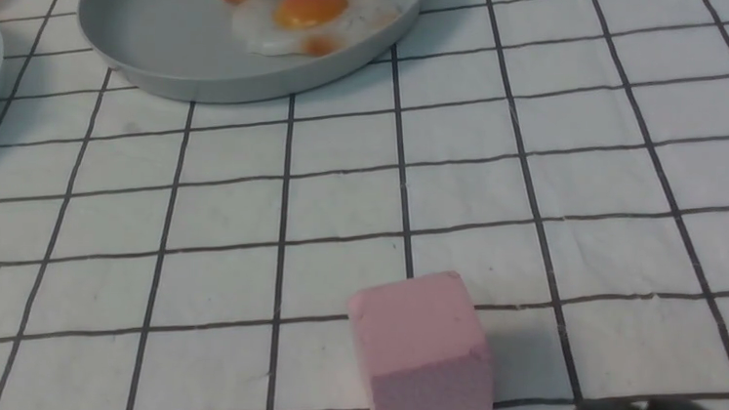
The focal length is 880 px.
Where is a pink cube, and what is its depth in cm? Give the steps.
Position in the image: (420, 356)
Endpoints: (359, 371), (487, 343)
Span in pixels = √((487 − 359)² + (371 − 343)²) = 131 px
Actual span ≈ 3.6 cm
Depth = focal length × actual span / span in pixels = 880 × 3.6 / 131 = 24.2 cm
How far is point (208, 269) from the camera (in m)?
0.337
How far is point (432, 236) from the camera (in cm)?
33.0
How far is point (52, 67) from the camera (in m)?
0.461
